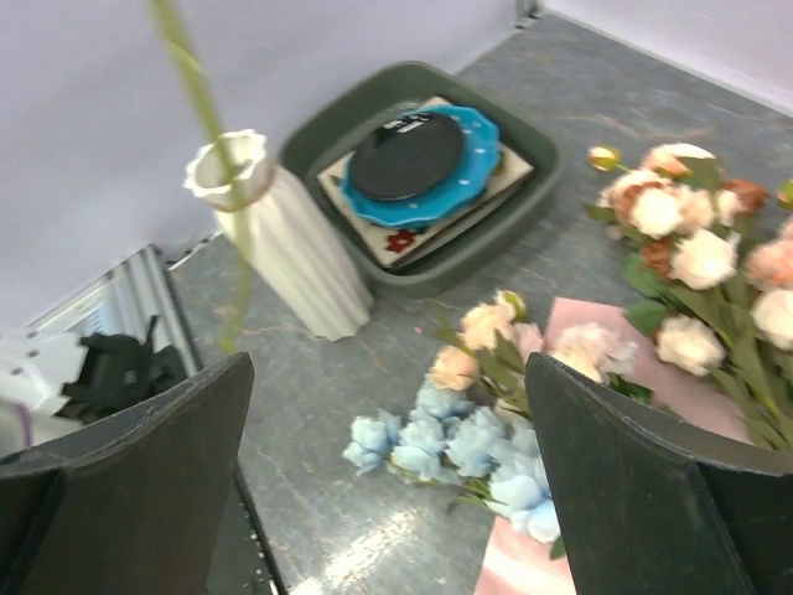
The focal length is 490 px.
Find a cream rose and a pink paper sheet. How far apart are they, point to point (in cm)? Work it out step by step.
Cream rose: at (689, 346), depth: about 36.3 cm
Pink paper sheet: at (516, 567), depth: about 38.4 cm
Offset in the image plane: about 21.8 cm
Depth offset = 38.4 - 36.3 = 2.1 cm
Distance = sqrt(offset in the image plane^2 + depth offset^2) = sqrt(21.8^2 + 2.1^2) = 21.9 cm
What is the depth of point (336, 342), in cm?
55.0
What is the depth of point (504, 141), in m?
0.588
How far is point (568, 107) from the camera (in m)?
0.633
